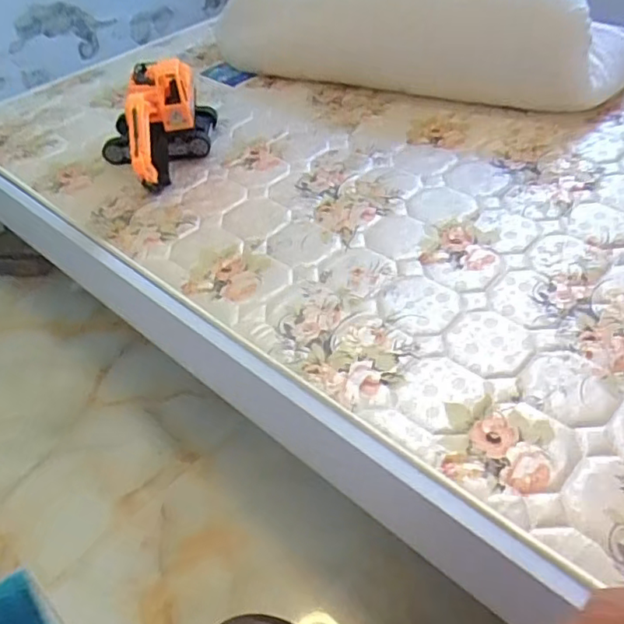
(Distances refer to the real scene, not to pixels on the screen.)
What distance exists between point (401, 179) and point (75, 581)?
101.8cm

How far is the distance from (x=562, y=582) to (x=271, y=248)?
70.5 cm

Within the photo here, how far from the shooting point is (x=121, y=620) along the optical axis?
1047 millimetres

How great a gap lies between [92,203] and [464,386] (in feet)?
2.732

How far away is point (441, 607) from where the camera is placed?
1030mm

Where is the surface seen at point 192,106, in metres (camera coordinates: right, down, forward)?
(-0.252, -0.435, 1.241)

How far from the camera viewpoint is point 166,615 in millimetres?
1046

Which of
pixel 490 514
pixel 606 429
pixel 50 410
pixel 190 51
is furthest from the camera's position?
pixel 190 51

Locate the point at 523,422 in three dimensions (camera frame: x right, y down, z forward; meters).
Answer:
(0.279, 0.145, 0.774)

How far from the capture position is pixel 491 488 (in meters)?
0.707

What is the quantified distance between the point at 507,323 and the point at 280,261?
40.5cm

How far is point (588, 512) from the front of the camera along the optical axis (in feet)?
2.214

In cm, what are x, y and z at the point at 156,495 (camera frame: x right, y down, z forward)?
(-32.1, 37.7, 120.7)

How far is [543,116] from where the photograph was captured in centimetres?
141.9

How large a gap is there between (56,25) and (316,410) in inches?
75.77

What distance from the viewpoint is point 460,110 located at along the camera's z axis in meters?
1.444

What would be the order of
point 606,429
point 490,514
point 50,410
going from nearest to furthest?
1. point 490,514
2. point 606,429
3. point 50,410

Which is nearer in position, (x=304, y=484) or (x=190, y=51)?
(x=304, y=484)

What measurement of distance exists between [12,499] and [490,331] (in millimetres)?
1039

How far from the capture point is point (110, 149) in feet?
4.265

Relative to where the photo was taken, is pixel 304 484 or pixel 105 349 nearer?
pixel 304 484

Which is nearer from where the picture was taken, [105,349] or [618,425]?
[618,425]

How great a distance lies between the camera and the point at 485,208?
1.138 m
